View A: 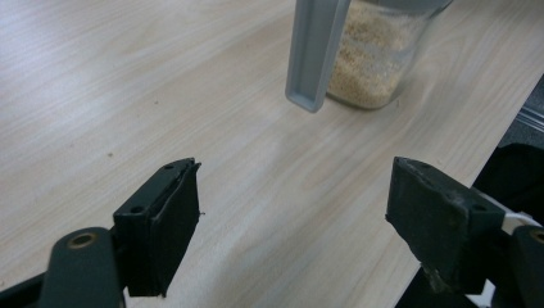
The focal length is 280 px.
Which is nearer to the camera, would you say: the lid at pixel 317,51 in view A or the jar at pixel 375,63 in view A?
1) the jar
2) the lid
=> 2
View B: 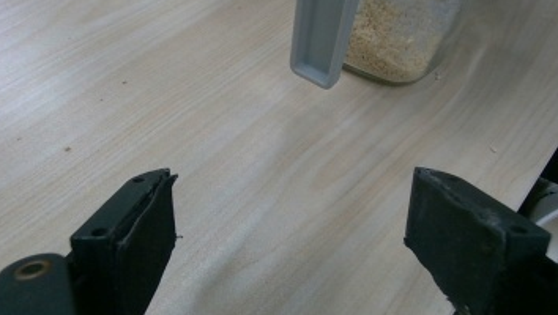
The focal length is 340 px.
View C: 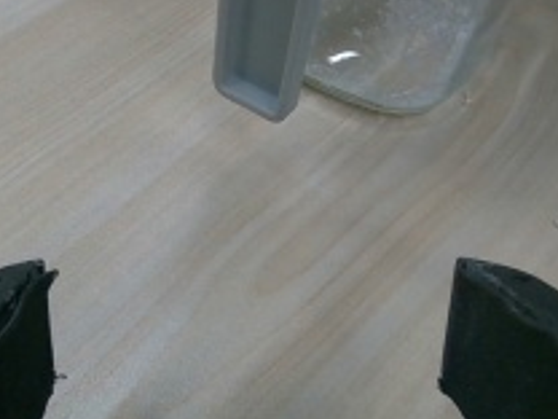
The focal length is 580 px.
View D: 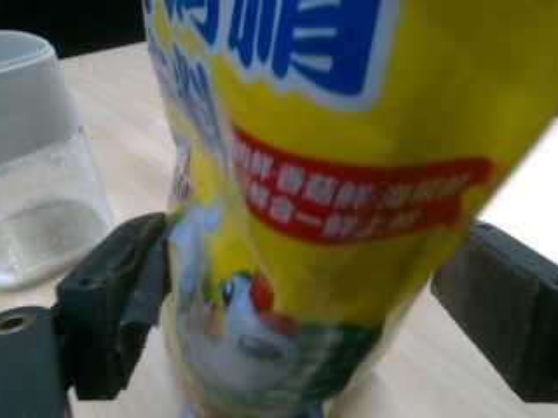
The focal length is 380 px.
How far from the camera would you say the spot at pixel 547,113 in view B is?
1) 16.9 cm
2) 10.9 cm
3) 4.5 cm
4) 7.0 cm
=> 1
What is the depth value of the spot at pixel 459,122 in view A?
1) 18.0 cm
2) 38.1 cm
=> 1
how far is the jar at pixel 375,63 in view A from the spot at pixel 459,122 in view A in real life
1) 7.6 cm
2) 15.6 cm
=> 1
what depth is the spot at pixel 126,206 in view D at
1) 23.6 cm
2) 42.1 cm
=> 1
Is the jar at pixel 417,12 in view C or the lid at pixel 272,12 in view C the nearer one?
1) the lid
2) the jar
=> 1
